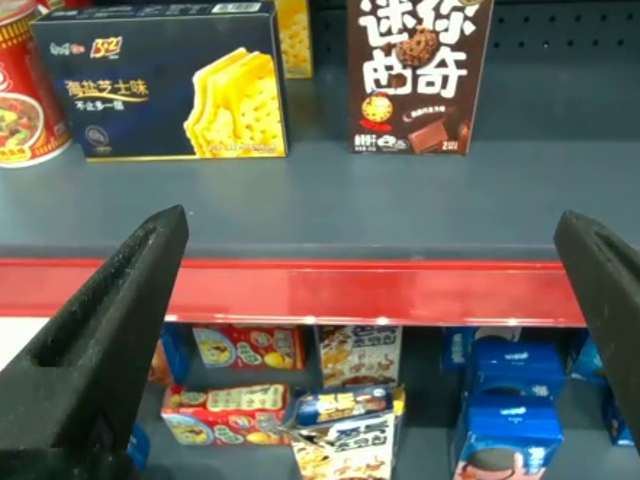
Is the point at (116, 170) in front of the point at (44, 44), as seen from the camera?
Answer: no
How far away does the point at (35, 160) sit from the point where this was shot? No need to be exact.
Answer: Around 38 centimeters.
I'm wondering how far the point at (44, 44) is from the point at (581, 102). No need to be exact.
Answer: About 43 centimeters.
Which is at a greater distance from the camera, the point at (158, 55) or the point at (581, 102)?
Answer: That would be the point at (581, 102).
Now find how far the point at (35, 160) is from the point at (452, 150). No need to be exact.
Answer: Straight line: 33 centimeters.
What's the length of the vector from the point at (356, 171) to the point at (116, 170)? No need to be exact.
Answer: roughly 18 centimeters
